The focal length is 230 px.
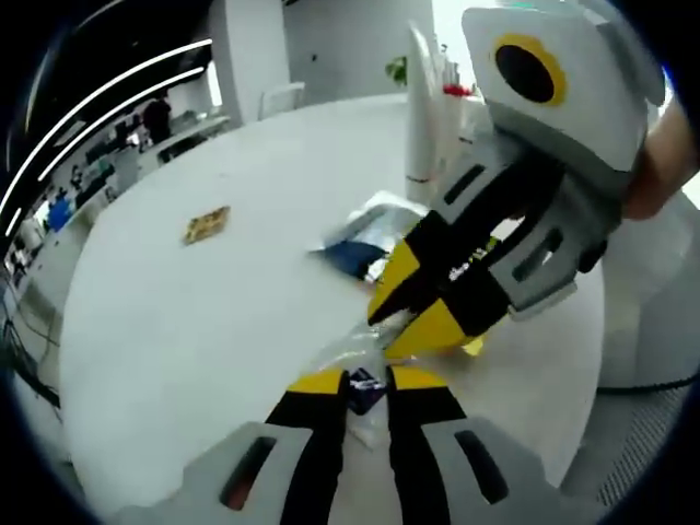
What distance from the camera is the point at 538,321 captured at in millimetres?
133

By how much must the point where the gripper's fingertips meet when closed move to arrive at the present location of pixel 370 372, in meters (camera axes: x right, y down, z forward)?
(0.011, 0.013, -0.003)

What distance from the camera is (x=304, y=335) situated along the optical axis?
5.71 inches

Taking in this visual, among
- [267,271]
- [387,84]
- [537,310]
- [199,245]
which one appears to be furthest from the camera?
[387,84]

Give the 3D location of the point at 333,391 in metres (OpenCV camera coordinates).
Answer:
(-0.009, 0.053, 0.085)

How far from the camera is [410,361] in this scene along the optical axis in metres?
0.127

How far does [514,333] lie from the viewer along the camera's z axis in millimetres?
130

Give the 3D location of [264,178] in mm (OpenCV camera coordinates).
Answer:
(-143, -129, 330)

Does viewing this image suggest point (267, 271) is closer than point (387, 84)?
Yes

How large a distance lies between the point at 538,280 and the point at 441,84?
0.196 metres

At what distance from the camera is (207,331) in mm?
147

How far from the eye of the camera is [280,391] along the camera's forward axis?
0.118 m

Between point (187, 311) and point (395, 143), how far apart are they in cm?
42.8

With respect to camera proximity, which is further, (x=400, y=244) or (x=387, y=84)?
(x=387, y=84)

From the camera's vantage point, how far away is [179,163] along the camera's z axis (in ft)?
1.839

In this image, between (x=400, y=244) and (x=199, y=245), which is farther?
(x=199, y=245)

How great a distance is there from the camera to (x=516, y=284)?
0.073m

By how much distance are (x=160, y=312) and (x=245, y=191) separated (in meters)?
0.210

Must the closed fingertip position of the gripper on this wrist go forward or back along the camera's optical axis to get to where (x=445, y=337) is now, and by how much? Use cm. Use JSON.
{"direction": "back", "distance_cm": 3.6}

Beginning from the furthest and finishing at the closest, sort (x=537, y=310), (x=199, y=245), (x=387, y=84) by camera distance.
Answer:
1. (x=387, y=84)
2. (x=199, y=245)
3. (x=537, y=310)

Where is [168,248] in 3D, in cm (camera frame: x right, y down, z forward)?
(-23.9, -1.6, 22.7)

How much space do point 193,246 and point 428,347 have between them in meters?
0.262

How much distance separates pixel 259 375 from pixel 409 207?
0.204 metres

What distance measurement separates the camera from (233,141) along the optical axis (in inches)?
23.49

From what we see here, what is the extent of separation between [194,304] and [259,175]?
251 millimetres

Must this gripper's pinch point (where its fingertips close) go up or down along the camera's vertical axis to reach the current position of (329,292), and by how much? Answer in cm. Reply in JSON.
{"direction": "up", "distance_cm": 2.8}

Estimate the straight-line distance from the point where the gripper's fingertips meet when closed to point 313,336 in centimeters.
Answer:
3.2
